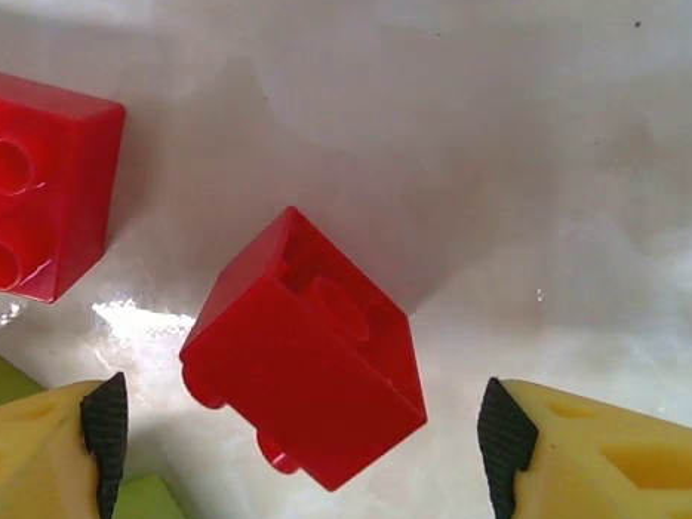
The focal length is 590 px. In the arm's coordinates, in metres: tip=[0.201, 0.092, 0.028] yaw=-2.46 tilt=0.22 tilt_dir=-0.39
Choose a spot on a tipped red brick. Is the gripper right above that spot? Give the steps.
Tipped red brick: pixel (305, 368)
Spot straight below the gripper: (302, 409)
Error right in the image ≈ 0.001 m
Error up in the image ≈ 0.013 m
Image right, in the arm's axes = (cos(yaw), sin(yaw)) = (cos(-2.46), sin(-2.46)) = (-0.777, -0.630)
Image up, in the arm's axes = (-sin(yaw), cos(yaw)) = (0.630, -0.777)
Move = error right · image right + error up · image up = 0.001 · (-0.777, -0.630) + 0.013 · (0.630, -0.777) = (0.007, -0.011) m
New position = tip + move = (0.201, 0.092) + (0.007, -0.011) = (0.208, 0.081) m
Distance to move = √(0.007² + (-0.011)²) = 0.013 m
Lined up (within 0.02 m)? 0.013 < 0.02, so yes
